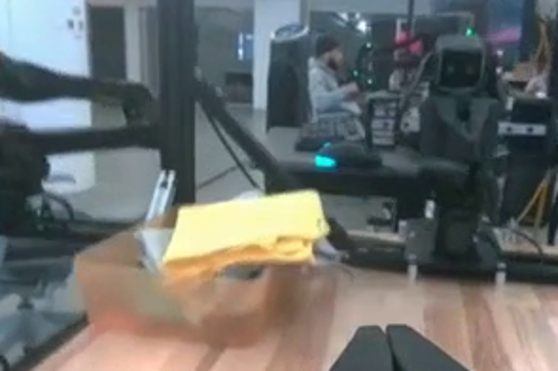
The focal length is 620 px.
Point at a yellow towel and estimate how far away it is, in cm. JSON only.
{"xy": [250, 231], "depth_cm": 56.2}
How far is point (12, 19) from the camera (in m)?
2.837
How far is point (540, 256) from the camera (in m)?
0.810
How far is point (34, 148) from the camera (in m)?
0.815
